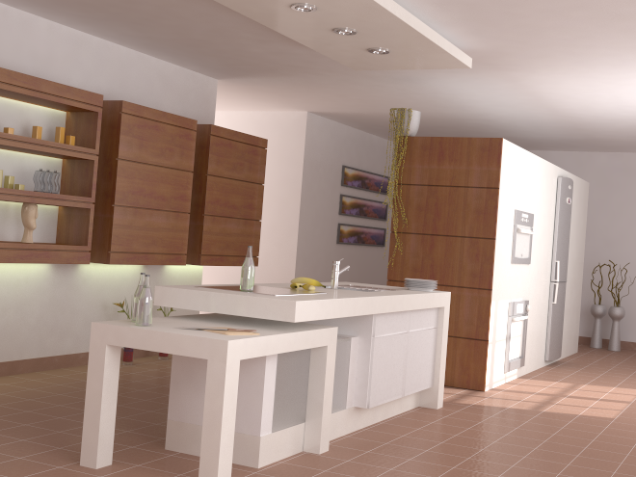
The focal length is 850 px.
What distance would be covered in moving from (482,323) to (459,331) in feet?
0.66

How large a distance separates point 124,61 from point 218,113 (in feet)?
10.4

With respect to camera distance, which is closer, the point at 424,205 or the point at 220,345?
the point at 220,345

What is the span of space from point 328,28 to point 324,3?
0.53 m

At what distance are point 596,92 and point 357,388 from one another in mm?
3638

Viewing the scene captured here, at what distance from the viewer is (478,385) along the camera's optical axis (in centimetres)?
665

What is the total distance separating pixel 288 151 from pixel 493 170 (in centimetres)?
339

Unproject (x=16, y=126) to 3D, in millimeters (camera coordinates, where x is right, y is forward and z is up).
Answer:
(-2017, 5892, 753)

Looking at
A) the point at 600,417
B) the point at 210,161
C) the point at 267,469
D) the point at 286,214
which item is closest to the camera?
the point at 267,469

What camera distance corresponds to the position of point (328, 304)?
4.28 meters

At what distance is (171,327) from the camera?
3.95m

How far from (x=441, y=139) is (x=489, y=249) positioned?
977 millimetres

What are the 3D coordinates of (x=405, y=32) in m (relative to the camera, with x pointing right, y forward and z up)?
(0.52, 5.03, 1.23)

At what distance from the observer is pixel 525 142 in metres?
10.5

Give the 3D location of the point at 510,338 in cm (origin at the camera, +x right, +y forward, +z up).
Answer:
(162, 712, -85)

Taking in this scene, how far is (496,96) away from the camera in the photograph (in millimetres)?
7601

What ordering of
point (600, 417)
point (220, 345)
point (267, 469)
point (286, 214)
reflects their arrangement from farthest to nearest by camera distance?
point (286, 214) > point (600, 417) > point (267, 469) > point (220, 345)

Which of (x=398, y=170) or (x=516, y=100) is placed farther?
(x=516, y=100)

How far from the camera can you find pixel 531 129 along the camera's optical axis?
9399 millimetres

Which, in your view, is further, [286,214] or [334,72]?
[286,214]

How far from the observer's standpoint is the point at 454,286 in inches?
268

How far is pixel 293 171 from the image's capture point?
31.2 ft

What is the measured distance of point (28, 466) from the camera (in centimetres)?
387
